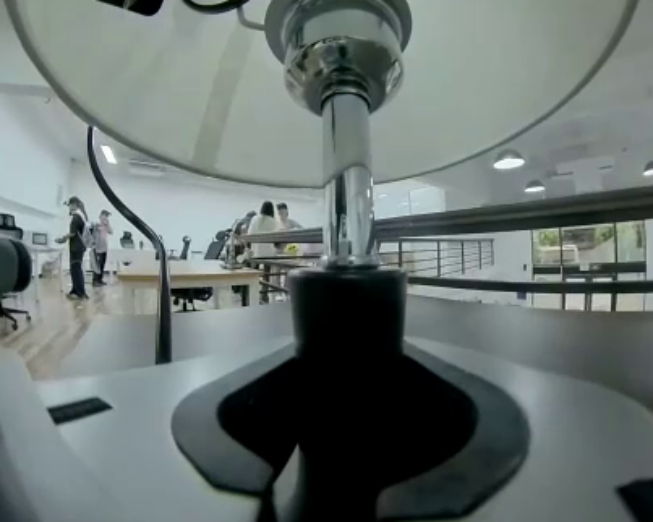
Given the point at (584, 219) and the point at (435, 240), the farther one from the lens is the point at (435, 240).
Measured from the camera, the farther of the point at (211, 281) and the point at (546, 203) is the point at (211, 281).
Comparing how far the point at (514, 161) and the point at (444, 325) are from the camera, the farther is the point at (514, 161).
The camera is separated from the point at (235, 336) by 47.1 centimeters.
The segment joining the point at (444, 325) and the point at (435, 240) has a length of 577.1 centimeters.
